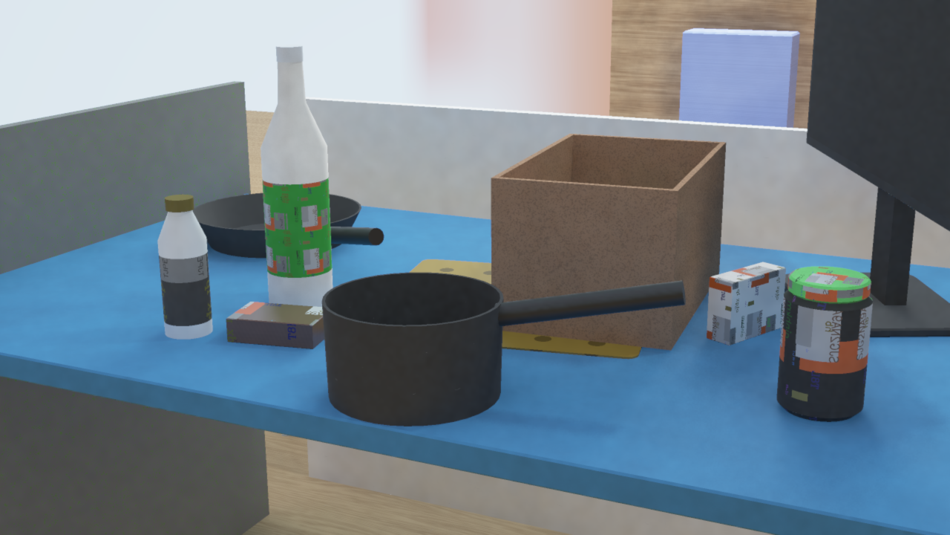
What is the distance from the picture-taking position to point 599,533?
2.08 metres

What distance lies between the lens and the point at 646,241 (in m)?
1.23

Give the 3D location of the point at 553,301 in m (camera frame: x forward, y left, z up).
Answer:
(1.084, -0.071, -0.031)

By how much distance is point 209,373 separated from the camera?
119.7cm

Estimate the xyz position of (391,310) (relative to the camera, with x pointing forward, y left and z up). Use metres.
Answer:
(1.204, 0.084, -0.044)

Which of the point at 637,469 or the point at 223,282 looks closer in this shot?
the point at 637,469

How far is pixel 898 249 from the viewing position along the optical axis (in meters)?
1.35

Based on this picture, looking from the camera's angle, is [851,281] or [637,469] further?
[851,281]

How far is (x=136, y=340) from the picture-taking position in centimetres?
129.4

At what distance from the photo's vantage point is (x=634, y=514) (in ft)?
6.70

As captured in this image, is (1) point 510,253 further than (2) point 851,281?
Yes

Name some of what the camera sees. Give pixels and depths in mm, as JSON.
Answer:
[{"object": "box", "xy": [277, 325], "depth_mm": 1266}]

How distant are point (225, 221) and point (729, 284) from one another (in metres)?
0.81

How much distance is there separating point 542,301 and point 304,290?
395 millimetres

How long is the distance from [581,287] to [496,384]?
199 mm

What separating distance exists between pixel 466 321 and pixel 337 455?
1299 mm

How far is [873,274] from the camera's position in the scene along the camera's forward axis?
1403mm

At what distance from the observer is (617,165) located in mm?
1522
